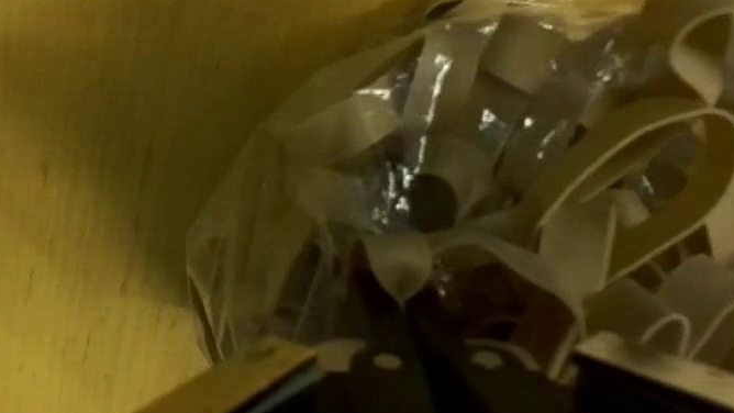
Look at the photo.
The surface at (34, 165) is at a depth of 32.7 cm.
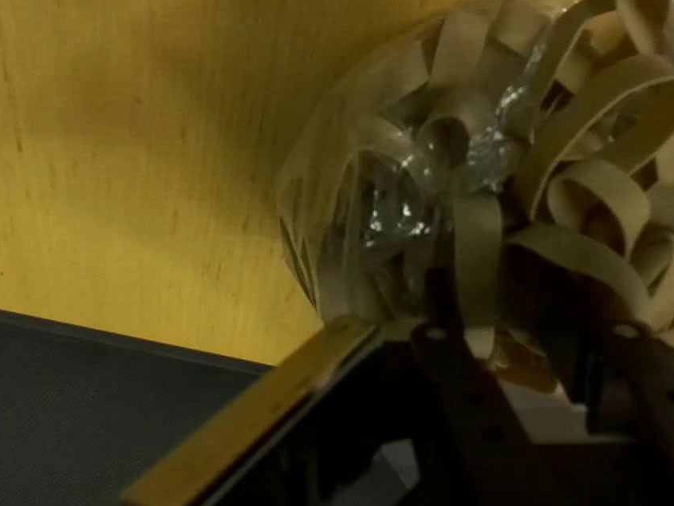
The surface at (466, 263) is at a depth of 14.0 cm.
